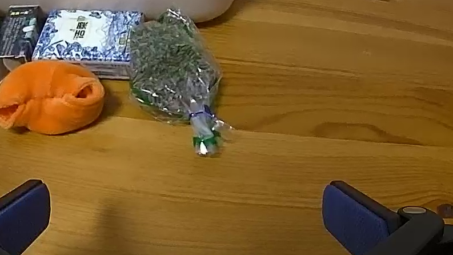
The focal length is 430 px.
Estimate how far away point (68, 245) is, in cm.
18.8
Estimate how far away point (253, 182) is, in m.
0.214
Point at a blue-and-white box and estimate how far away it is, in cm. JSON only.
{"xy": [89, 41], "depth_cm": 25.2}
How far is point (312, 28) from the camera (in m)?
0.300
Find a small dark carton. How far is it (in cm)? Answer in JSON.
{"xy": [18, 33], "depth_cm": 25.5}
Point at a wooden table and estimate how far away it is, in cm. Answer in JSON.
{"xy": [366, 56], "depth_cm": 28.1}
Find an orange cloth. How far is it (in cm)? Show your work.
Pixel: (49, 104)
Endpoints: (42, 134), (52, 60)
Size in pixels = sqrt((52 - 42)^2 + (134 - 60)^2) = 75 px
Physical size ≈ 4.1 cm
Depth = focal length * physical size / size in pixels = 430 * 4.1 / 75 = 23.5 cm
